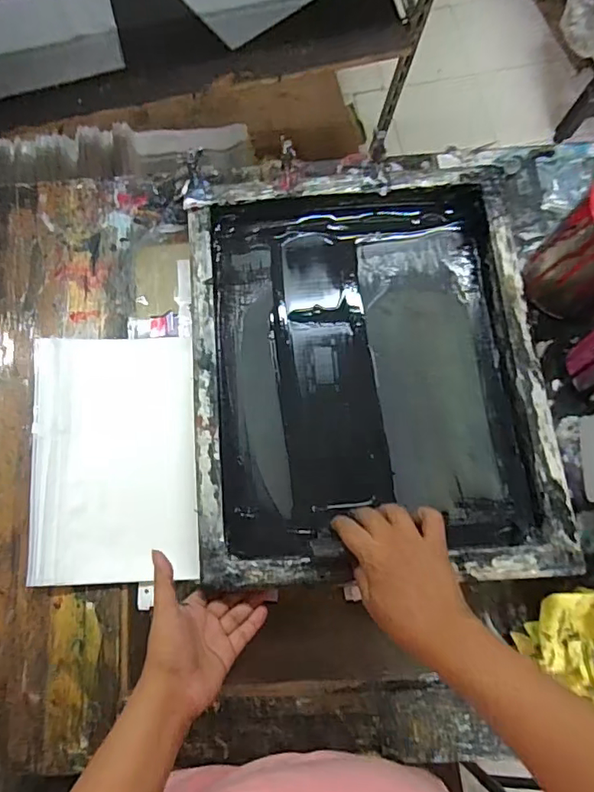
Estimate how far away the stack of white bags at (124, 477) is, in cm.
62.7
